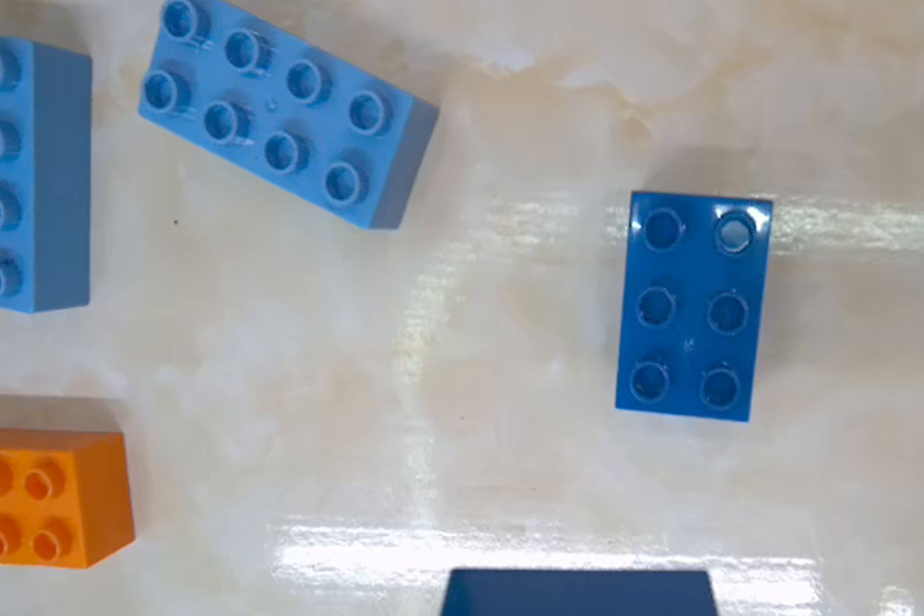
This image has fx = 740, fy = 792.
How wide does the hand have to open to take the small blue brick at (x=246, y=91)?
32 millimeters
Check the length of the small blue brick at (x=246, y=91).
68 millimeters
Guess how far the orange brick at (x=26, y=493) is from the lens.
197 millimeters
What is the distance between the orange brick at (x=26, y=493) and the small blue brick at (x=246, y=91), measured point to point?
117 millimeters
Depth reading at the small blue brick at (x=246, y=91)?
177 millimeters
